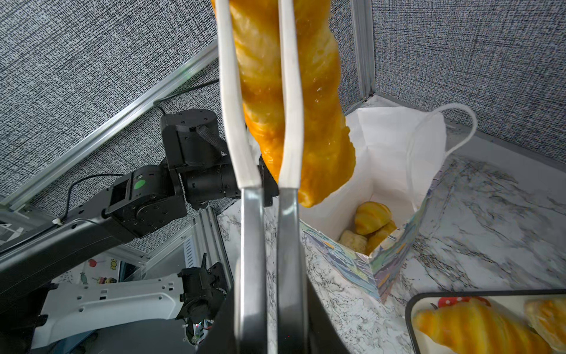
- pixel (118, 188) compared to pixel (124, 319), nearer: pixel (118, 188)
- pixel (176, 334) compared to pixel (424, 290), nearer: pixel (424, 290)
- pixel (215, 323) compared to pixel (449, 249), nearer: pixel (215, 323)
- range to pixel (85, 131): 0.47 metres
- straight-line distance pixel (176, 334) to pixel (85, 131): 0.52 metres
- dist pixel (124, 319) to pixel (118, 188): 0.25 metres
